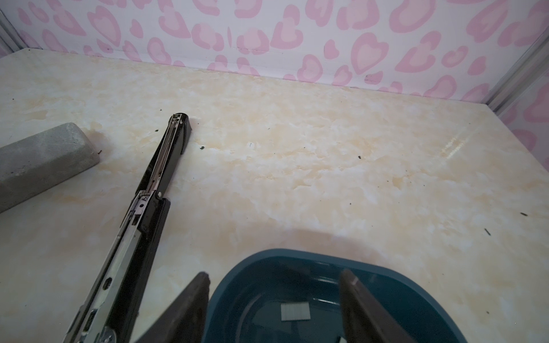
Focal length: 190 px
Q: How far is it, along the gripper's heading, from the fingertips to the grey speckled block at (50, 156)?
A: Moving straight along its axis, the tool tip reaches the level of the grey speckled block at (50, 156) after 0.158 m.
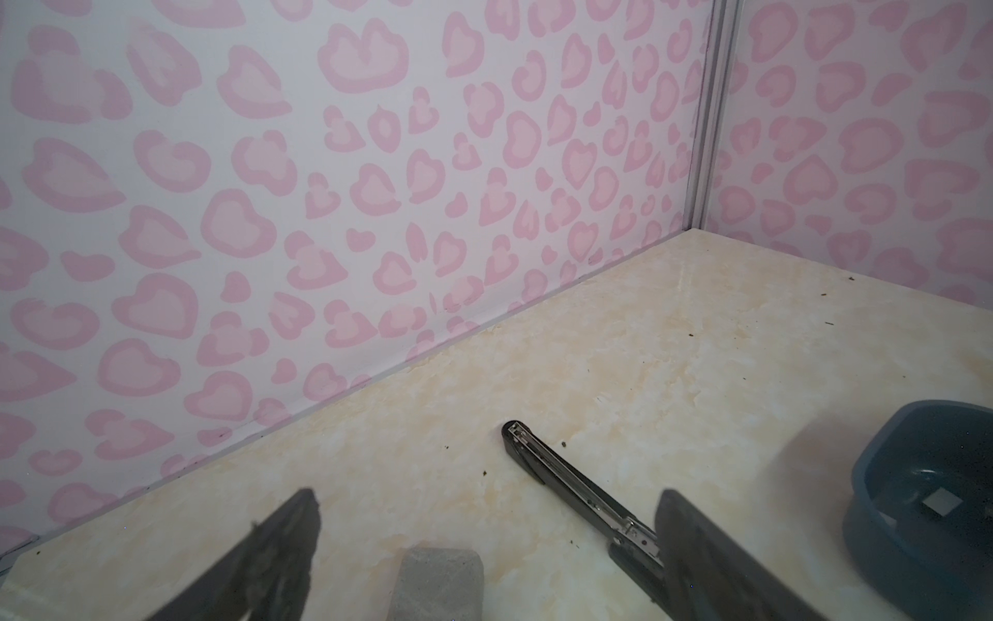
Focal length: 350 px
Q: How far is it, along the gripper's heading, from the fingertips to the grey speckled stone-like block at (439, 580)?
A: Moving straight along its axis, the tool tip reaches the level of the grey speckled stone-like block at (439, 580) after 0.090 m.
